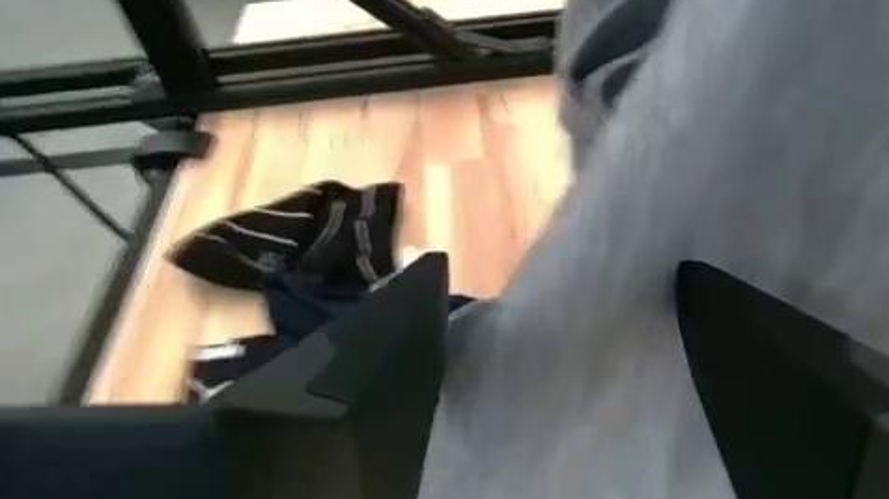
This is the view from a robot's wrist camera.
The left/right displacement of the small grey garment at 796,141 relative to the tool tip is 3.9 centimeters right.
